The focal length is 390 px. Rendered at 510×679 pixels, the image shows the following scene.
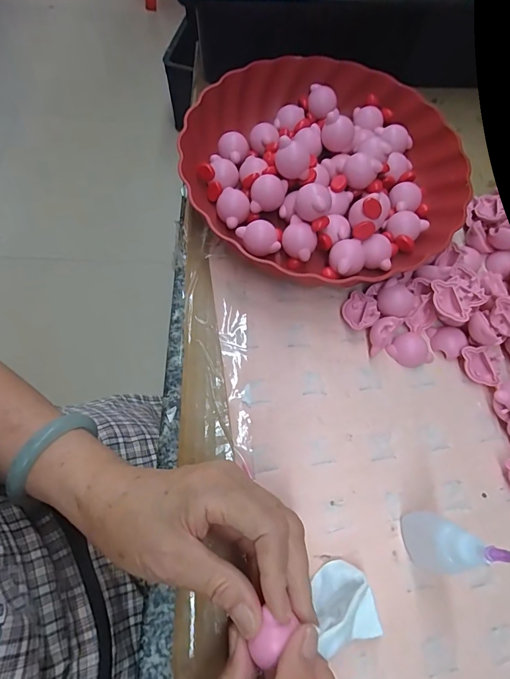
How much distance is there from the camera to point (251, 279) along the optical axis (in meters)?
0.332

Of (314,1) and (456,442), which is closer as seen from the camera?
(456,442)

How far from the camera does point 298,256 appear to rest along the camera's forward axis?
32.7 centimetres

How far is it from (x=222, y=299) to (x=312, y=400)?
11.1 cm

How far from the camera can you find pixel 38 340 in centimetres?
133.8

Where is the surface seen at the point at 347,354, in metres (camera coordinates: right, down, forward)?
(0.075, 0.012, 0.314)

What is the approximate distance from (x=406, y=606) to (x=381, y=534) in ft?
0.141

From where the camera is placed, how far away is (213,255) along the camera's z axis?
340mm

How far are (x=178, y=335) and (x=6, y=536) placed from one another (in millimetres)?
179

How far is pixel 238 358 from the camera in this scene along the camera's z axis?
304 millimetres

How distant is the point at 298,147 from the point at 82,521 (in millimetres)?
317

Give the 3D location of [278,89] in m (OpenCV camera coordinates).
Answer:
(0.025, -0.258, 0.398)

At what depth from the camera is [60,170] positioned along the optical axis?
154.0 centimetres

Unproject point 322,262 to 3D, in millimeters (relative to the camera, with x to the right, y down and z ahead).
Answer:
(59, -67, 336)

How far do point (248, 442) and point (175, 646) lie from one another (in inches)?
5.10

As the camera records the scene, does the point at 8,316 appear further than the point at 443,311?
Yes

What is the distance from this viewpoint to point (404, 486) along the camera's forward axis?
0.277 metres

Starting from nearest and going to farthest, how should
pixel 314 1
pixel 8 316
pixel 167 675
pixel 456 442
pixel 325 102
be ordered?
pixel 167 675
pixel 456 442
pixel 314 1
pixel 325 102
pixel 8 316

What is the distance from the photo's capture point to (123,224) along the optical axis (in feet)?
5.590

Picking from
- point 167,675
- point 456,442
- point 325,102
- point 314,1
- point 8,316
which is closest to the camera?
point 167,675

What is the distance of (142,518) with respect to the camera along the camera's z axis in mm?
206

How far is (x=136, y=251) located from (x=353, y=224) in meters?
1.628

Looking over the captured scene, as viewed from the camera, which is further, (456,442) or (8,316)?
(8,316)
